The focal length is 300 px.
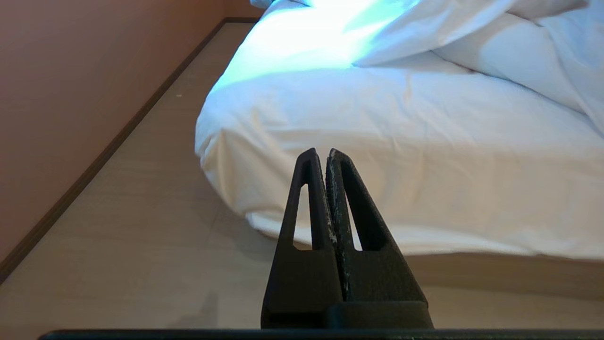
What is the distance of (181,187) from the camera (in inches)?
45.86

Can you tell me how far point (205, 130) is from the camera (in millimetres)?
563

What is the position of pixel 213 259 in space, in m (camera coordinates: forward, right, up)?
(0.942, -0.274, -0.270)

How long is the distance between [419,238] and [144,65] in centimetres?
150.9

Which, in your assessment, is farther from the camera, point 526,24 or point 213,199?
point 213,199

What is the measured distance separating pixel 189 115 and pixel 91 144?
1.461 ft

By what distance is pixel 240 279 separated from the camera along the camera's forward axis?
0.893 metres

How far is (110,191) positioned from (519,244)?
1287 millimetres

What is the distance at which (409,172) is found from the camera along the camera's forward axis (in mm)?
527

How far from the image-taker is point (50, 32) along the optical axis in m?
1.010

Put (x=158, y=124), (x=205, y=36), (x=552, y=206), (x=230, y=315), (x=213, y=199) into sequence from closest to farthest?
(x=552, y=206)
(x=230, y=315)
(x=213, y=199)
(x=158, y=124)
(x=205, y=36)

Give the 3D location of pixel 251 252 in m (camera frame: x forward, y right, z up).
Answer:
(0.956, -0.160, -0.253)

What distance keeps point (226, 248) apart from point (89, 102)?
813mm

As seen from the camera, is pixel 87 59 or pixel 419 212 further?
pixel 87 59

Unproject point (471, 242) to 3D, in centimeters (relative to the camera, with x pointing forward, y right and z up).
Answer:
(59.3, 32.9, -13.7)

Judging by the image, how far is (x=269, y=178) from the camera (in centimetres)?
57.2

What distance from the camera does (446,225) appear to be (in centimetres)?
59.1

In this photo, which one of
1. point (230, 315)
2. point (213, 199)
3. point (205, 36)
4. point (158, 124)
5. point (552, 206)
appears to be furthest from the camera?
point (205, 36)

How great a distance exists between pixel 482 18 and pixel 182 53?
68.81 inches

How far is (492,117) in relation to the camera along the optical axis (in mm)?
495

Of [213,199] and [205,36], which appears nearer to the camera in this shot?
[213,199]

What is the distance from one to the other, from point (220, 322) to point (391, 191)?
586mm

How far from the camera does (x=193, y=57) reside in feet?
6.513
